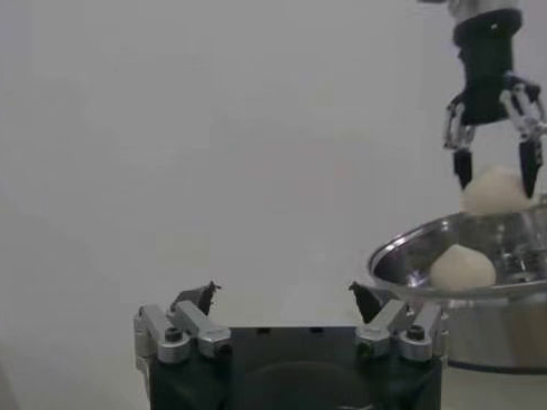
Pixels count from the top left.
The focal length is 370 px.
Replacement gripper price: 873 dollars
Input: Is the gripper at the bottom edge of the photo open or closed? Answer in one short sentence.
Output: The gripper is open.
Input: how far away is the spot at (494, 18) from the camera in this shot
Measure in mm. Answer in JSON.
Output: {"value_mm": 382}
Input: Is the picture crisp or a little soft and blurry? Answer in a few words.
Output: A little soft and blurry.
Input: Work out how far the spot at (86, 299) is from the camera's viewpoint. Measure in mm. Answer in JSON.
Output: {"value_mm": 637}
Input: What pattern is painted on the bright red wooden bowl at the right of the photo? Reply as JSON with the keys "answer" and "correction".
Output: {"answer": null, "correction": "The container at the right is shiny silver metal, not red wood, and no painted pattern is visible on it."}
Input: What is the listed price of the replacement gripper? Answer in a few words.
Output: 873 dollars
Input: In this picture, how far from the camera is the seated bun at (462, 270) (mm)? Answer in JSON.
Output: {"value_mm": 436}
